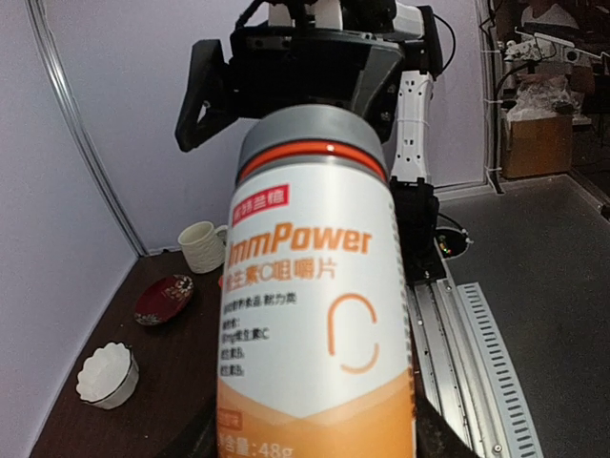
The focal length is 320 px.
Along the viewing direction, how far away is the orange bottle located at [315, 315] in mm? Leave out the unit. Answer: 62
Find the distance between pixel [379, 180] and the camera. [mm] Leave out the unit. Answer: 88
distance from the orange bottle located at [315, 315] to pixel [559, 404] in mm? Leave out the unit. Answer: 426
